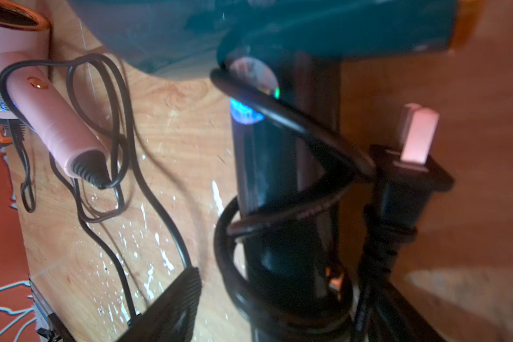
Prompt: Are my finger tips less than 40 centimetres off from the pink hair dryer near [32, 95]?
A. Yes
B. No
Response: A.

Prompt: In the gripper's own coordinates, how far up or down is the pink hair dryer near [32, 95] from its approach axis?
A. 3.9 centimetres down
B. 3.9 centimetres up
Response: B.

